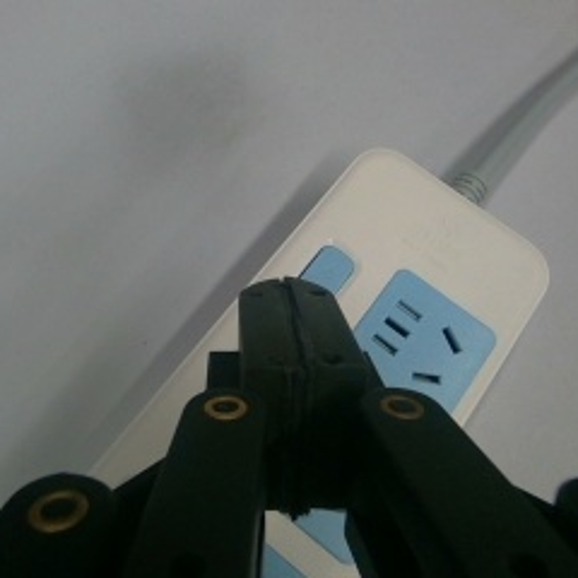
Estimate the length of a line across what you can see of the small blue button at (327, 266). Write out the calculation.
Real size: about 1.2 cm
Opposite edges: (313, 256), (346, 281)
Size in pixels = sqrt((346 - 313)^2 + (281 - 256)^2) = 41 px
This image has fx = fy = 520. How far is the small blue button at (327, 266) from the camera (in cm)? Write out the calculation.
Distance = focal length * real size / size in pixels = 520 * 1.2 / 41 = 15.2 cm
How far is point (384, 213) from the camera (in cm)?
16.1
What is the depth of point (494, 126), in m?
0.21
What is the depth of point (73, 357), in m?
0.17
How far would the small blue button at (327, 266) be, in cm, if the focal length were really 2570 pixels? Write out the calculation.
Distance = focal length * real size / size in pixels = 2570 * 1.2 / 41 = 75.2 cm
